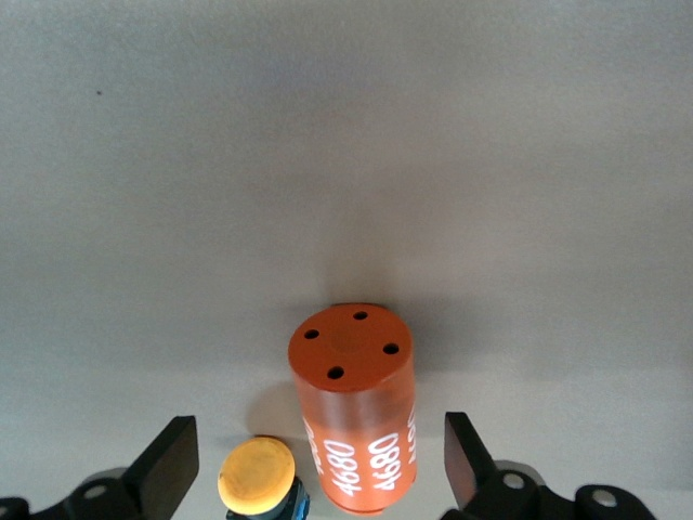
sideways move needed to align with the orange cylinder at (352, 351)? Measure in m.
Right: 0.011 m
